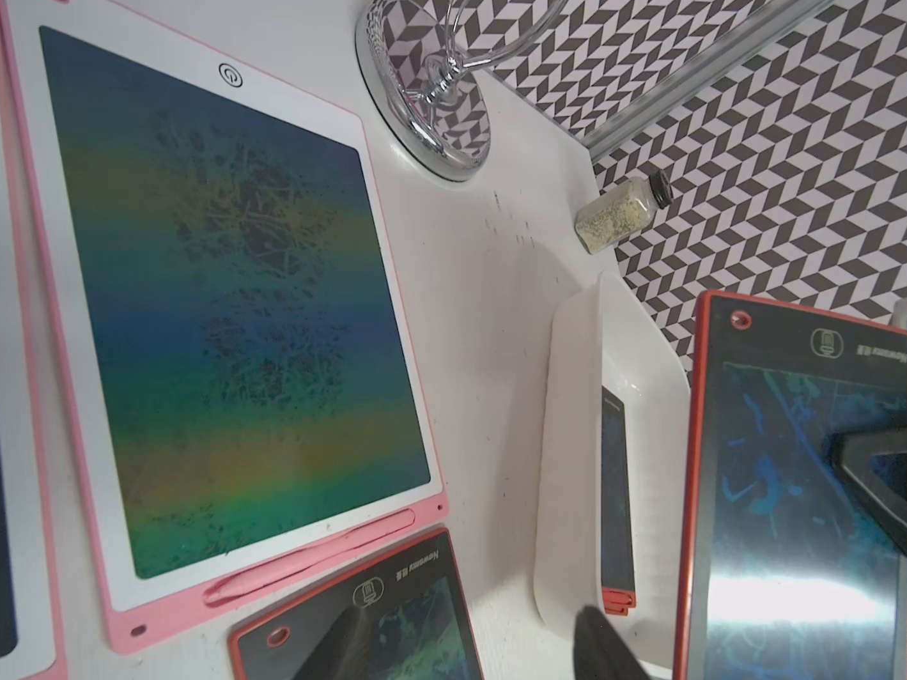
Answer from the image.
L/R offset to the pink tablet seen at 246,395 - Left 4.1 inches.
TCP to the pink tablet seen at 246,395 along tool axis - 5.4 inches.
